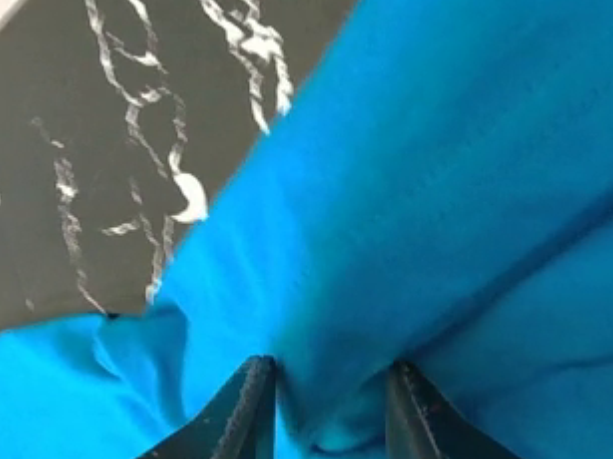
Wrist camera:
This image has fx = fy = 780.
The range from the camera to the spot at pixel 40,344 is 244 millimeters.
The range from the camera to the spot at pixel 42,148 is 233 millimeters.
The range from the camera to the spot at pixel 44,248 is 241 millimeters.
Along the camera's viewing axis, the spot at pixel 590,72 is 117 millimeters out.
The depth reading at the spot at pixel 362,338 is 146 millimeters.
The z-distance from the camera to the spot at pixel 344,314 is 147 millimeters.
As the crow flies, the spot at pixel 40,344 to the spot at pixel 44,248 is 30 millimeters.
